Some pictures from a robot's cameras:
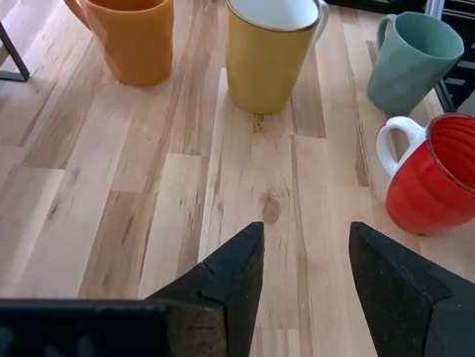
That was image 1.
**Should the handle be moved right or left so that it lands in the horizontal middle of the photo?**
left

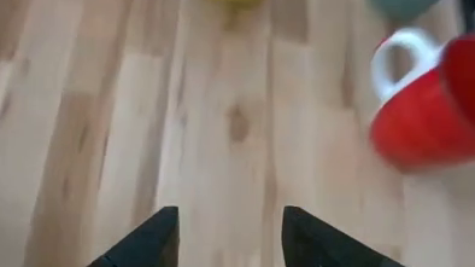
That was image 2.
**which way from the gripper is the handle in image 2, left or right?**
right

